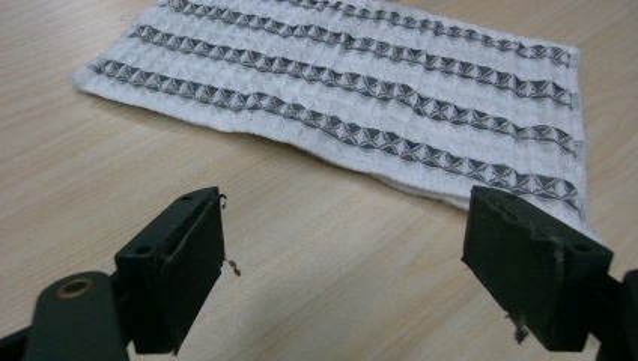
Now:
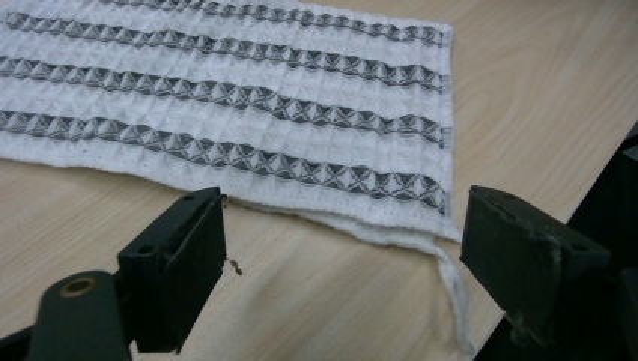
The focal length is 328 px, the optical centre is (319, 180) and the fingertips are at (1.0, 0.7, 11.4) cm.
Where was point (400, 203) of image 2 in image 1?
[542, 201]
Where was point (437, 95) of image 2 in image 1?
[567, 110]
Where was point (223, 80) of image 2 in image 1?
[366, 74]
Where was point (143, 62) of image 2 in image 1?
[291, 50]
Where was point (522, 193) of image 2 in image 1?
out of view
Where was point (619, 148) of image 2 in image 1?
out of view
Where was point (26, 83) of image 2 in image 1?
[191, 58]
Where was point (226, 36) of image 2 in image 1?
[364, 36]
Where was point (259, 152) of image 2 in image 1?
[404, 141]
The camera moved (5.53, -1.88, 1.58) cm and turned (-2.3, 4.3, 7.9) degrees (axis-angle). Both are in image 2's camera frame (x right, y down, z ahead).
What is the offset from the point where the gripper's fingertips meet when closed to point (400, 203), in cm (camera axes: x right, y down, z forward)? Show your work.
Same point in image 1: (542, 201)
Lens distortion: small
Corrected for the turn = (542, 201) rotated by (2.3, -4.3, -7.9) degrees = (508, 159)
Disparity in x = 508 - 400 = 108 px
Pixels from centre = 508 - 319 = 189 px
Depth = (focal length · move right - pixels from centre · move ahead) / disparity = (328 · 5.53 - 189 · 1.58) / 108 = (1813.84 - 298.62) / 108 = 1515.22 / 108 = 14.0 cm
Right of the camera = (x - centre x) · depth / focal length = (400 - 319) · 14.0 / 328 = 3.5 cm
Down from the camera = (y - centre y) · depth / focal length = (203 - 180) · 14.0 / 328 = 1.0 cm
From the fingertips = (right, down, depth) - fingertips = (3.5, 1.0, 14.0) - (1.0, 0.7, 11.4) = (2.5, 0.3, 2.6) cm
If I closed now, would that point be between the fingertips? no
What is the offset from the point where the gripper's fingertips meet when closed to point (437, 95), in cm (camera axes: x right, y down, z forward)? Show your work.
Same point in image 1: (567, 110)
Lens distortion: small
Corrected for the turn = (567, 110) rotated by (2.3, -4.3, -7.9) degrees = (521, 69)
Disparity in x = 521 - 437 = 84 px
Pixels from centre = 521 - 319 = 202 px
Depth = (focal length · move right - pixels from centre · move ahead) / disparity = (328 · 5.53 - 202 · 1.58) / 84 = (1813.84 - 319.16) / 84 = 1494.68 / 84 = 17.8 cm
Right of the camera = (x - centre x) · depth / focal length = (437 - 319) · 17.8 / 328 = 6.4 cm
Down from the camera = (y - centre y) · depth / focal length = (95 - 180) · 17.8 / 328 = -4.6 cm
From the fingertips = (right, down, depth) - fingertips = (6.4, -4.6, 17.8) - (1.0, 0.7, 11.4) = (5.4, -5.3, 6.4) cm
If I closed now, would that point be between the fingertips? no
